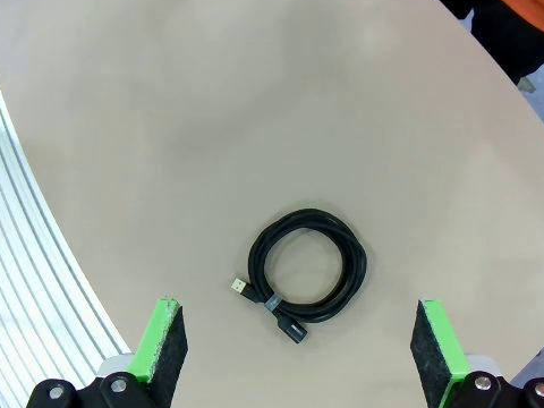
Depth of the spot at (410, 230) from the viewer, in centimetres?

45 cm

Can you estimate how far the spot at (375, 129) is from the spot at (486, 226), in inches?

7 in

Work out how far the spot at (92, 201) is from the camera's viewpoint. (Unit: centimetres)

47 cm

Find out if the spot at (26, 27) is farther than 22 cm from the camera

yes

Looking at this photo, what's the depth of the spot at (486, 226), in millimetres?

450 mm

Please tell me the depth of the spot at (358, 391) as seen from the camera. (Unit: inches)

17 in

